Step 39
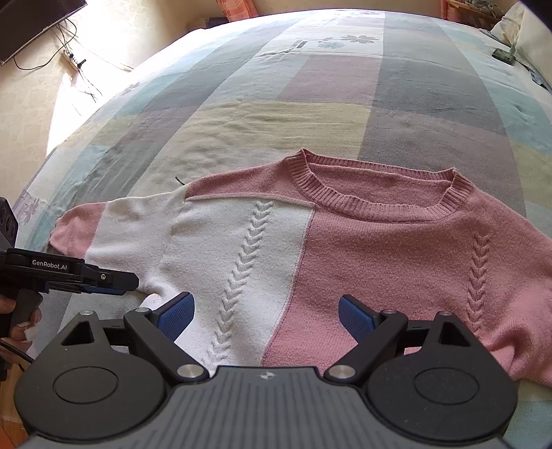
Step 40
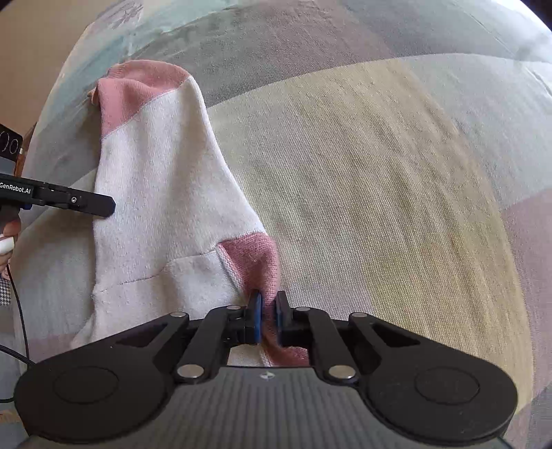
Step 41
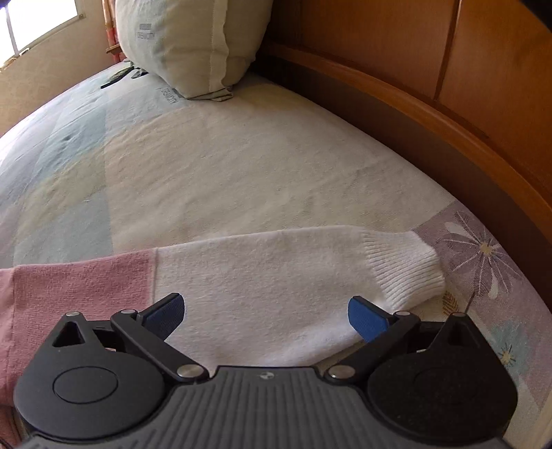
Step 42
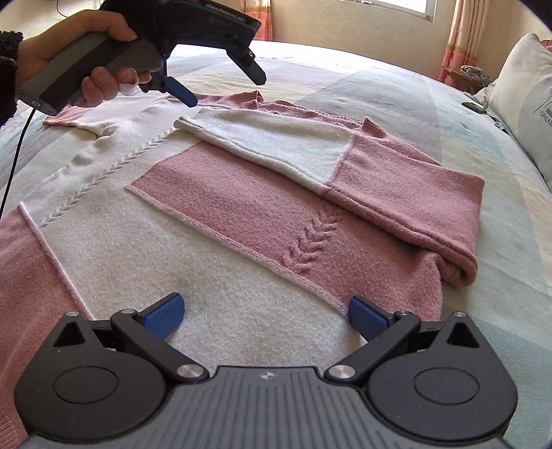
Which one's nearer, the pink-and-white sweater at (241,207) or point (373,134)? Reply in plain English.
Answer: In this photo, of the pink-and-white sweater at (241,207) and point (373,134), the one closer to the camera is the pink-and-white sweater at (241,207).
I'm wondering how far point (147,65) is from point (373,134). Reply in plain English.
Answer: A string stretched from point (373,134) to point (147,65) would measure 11 in.
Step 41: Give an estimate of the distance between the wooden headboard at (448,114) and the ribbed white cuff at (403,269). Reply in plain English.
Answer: From the wooden headboard at (448,114) to the ribbed white cuff at (403,269) it is 7 in.
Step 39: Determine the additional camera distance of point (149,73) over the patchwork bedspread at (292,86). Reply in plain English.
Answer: Point (149,73) is farther from the camera than the patchwork bedspread at (292,86) by 15 in.
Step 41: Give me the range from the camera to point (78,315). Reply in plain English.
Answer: Relative to the camera, point (78,315) sits at a depth of 3 in.
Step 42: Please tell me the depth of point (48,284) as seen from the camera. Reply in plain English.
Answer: The range from the camera to point (48,284) is 6 in.
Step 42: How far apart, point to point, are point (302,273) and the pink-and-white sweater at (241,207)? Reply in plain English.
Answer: The actual distance between point (302,273) and the pink-and-white sweater at (241,207) is close to 3 in.
